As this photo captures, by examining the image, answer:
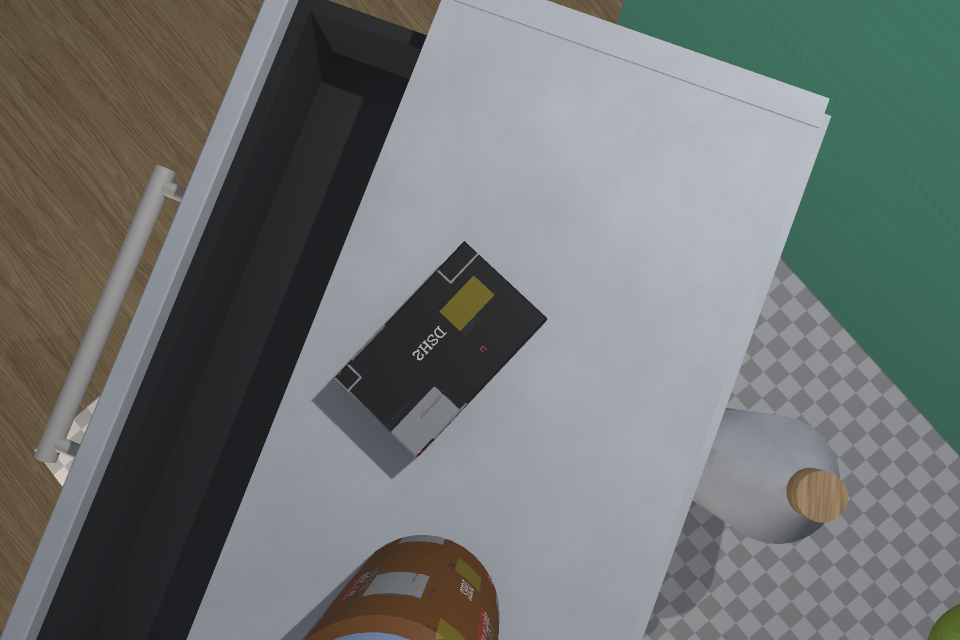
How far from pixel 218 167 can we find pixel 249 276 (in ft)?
0.252

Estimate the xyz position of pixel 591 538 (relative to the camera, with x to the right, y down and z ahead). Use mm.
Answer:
(50, 98, 338)

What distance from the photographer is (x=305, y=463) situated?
34.6 centimetres

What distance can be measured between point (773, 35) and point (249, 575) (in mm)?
694

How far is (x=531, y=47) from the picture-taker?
35.7 centimetres

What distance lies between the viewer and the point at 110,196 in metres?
1.702

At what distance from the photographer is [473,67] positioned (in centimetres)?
35.7

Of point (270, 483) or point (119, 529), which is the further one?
point (119, 529)

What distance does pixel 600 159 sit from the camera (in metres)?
0.351

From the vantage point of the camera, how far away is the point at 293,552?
34.3cm

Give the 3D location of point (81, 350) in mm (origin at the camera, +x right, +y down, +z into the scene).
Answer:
(-210, 16, 398)

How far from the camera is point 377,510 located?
34.3 cm

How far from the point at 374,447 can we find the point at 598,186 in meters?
0.159

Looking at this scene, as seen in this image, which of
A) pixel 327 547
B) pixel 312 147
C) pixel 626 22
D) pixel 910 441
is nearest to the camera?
pixel 327 547

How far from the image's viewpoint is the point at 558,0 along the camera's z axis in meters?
1.694

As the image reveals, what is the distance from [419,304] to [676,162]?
0.136m

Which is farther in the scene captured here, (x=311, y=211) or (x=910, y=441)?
(x=910, y=441)

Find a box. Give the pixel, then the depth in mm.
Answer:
[440, 349], 326 mm
